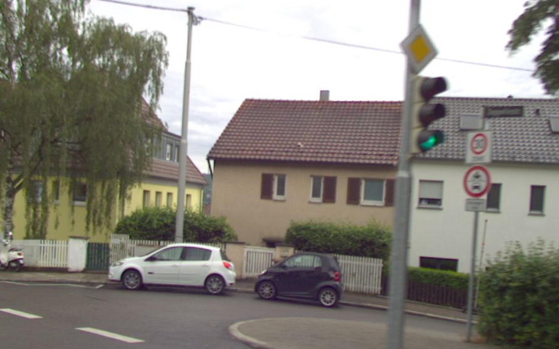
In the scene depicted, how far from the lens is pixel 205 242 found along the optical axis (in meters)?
19.6

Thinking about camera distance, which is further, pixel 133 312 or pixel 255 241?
pixel 255 241

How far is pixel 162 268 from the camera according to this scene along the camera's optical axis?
61.9ft

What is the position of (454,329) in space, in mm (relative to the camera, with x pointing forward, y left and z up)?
(15284, -4215, -3645)

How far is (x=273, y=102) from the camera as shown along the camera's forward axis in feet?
101

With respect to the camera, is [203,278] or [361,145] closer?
[203,278]

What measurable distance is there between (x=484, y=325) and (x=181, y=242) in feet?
33.1

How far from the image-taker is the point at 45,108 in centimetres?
2246

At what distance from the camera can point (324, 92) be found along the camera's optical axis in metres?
31.4

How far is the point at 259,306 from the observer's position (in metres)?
15.3

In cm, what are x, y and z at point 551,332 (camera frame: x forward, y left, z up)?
(1061, -451, -255)

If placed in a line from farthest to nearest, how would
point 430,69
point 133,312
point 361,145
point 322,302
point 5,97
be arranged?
point 361,145 → point 5,97 → point 322,302 → point 133,312 → point 430,69

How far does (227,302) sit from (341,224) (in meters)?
7.98

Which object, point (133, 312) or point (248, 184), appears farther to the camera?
point (248, 184)

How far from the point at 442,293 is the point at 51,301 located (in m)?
13.2

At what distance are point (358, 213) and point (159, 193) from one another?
601 inches

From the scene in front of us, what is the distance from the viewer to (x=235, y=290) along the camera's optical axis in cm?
2027

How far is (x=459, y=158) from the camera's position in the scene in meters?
24.5

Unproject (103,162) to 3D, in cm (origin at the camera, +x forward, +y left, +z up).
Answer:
(2522, 718, 47)

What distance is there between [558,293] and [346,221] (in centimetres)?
1254

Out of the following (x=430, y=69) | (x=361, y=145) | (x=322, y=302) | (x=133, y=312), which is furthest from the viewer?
(x=361, y=145)

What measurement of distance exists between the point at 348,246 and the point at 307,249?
363cm

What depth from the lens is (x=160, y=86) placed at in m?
26.2
